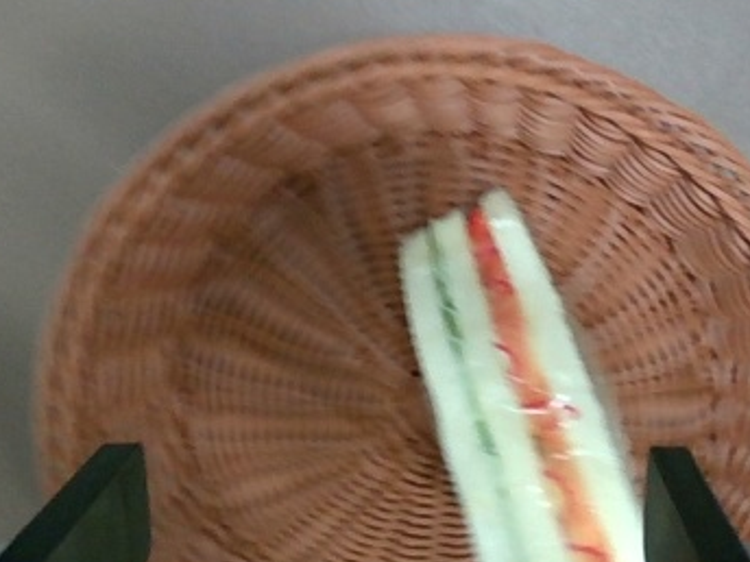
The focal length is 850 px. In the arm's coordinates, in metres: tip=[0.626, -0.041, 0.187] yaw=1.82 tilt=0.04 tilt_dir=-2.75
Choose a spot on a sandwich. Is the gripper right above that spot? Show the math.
Sandwich: at (519, 430)
Spot straight below the gripper: (430, 290)
Error right in the picture ~ 0.028 m
Error up in the picture ~ -0.034 m
Picture right, in the arm's axes = (cos(yaw), sin(yaw)) = (cos(1.82), sin(1.82)) = (-0.247, 0.969)
Picture up, in the arm's axes = (-sin(yaw), cos(yaw)) = (-0.969, -0.247)
Move = error right * picture right + error up * picture up = 0.028 * (-0.247, 0.969) + (-0.034) * (-0.969, -0.247) = (0.026, 0.036) m
Goal = tip + move = (0.626, -0.041) + (0.026, 0.036) = (0.652, -0.005) m
Length of the move = sqrt(0.026**2 + 0.036**2) = 0.044 m
Lined up (within 0.02 m)? 0.044 >= 0.02, so no
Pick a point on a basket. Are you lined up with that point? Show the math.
Basket: at (201, 310)
Spot straight below the gripper: (430, 290)
Error right in the picture ~ -0.093 m
Error up in the picture ~ -0.018 m
Picture right, in the arm's axes = (cos(yaw), sin(yaw)) = (cos(1.82), sin(1.82)) = (-0.247, 0.969)
Picture up, in the arm's axes = (-sin(yaw), cos(yaw)) = (-0.969, -0.247)
Move = error right * picture right + error up * picture up = -0.093 * (-0.247, 0.969) + (-0.018) * (-0.969, -0.247) = (0.040, -0.086) m
Goal = tip + move = (0.626, -0.041) + (0.040, -0.086) = (0.666, -0.127) m
Length of the move = sqrt(0.040**2 + (-0.086)**2) = 0.095 m
Lined up (within 0.02 m)? 0.095 >= 0.02, so no
